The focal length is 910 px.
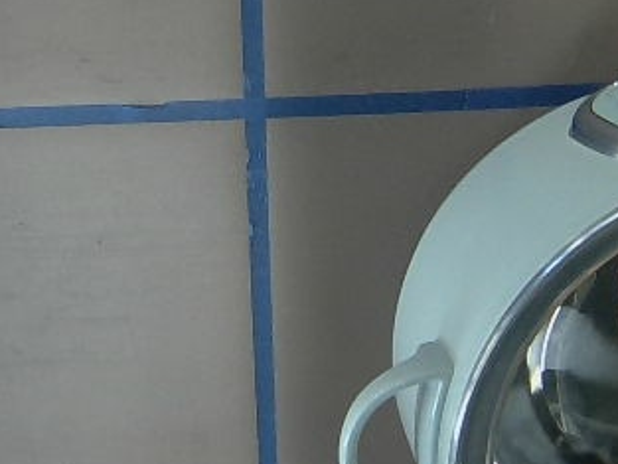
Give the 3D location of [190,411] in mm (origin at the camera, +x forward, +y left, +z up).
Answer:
(476, 61, -92)

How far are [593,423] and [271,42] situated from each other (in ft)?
0.74

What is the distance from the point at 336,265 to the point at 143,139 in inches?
4.44

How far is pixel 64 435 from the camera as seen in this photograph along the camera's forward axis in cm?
47.7

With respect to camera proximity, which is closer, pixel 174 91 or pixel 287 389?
pixel 174 91

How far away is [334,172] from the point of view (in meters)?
0.44

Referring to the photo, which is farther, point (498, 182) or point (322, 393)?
point (322, 393)

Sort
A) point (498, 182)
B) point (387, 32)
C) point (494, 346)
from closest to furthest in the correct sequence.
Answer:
1. point (494, 346)
2. point (498, 182)
3. point (387, 32)

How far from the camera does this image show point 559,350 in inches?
17.08

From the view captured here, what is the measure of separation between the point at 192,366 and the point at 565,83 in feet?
0.74

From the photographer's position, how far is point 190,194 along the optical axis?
17.33 inches

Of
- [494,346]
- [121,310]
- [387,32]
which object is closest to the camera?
[494,346]

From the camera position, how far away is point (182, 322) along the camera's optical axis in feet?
1.51

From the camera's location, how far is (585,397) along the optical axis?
1.443 ft

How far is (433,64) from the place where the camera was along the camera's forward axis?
427mm

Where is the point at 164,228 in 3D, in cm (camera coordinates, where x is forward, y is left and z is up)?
(44.5, 7.0, 0.2)

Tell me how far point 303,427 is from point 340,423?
19 mm

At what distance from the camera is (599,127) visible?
0.35 metres

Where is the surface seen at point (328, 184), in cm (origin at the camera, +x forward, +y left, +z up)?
(44.2, -0.9, 2.3)

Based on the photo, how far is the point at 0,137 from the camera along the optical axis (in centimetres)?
42.6

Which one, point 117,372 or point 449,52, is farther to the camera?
point 117,372

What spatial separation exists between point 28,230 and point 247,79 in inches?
5.20

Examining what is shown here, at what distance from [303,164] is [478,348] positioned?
0.14 meters
